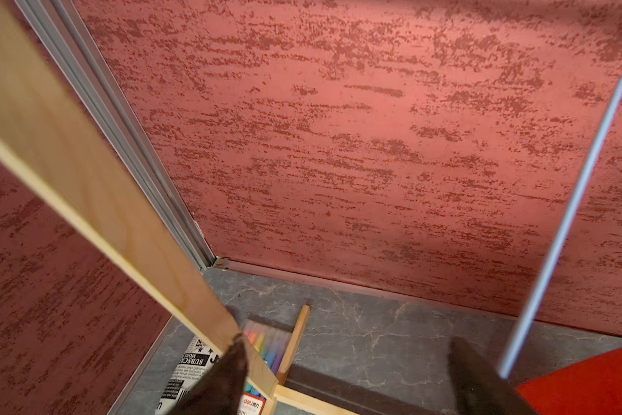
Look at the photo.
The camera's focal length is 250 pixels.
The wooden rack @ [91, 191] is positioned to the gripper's left.
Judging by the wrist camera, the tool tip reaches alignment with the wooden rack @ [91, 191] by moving up.
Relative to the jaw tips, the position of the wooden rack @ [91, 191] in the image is higher.
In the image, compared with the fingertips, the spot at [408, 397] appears lower.
